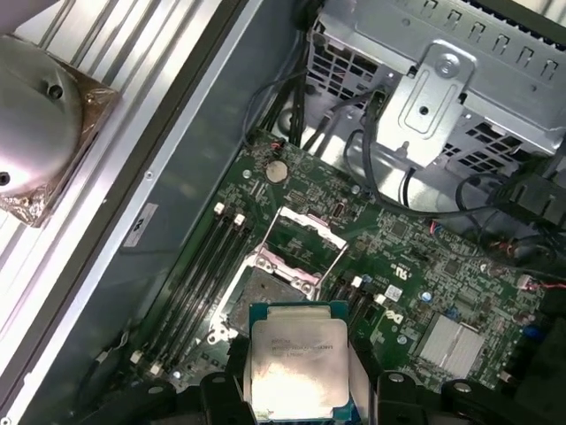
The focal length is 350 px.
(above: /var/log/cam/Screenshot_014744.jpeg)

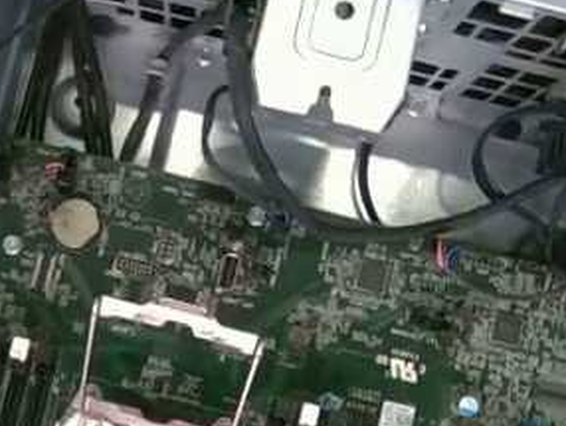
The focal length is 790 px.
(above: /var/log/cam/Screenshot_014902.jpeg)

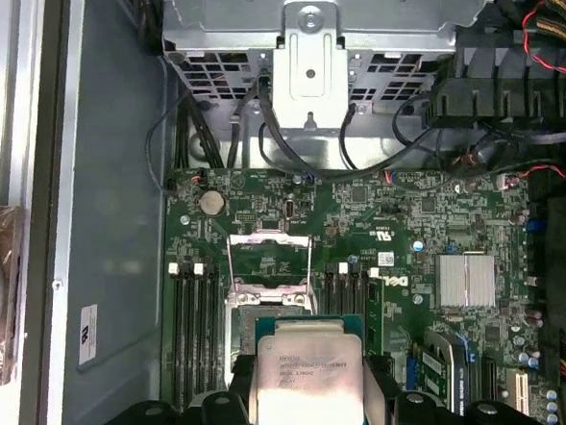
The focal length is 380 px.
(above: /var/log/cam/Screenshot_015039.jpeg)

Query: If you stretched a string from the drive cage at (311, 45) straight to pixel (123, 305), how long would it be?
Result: 21.0 centimetres
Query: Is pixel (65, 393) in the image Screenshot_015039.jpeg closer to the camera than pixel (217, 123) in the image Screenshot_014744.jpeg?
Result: yes
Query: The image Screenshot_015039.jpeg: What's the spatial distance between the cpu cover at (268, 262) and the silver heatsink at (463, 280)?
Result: 15.8 centimetres
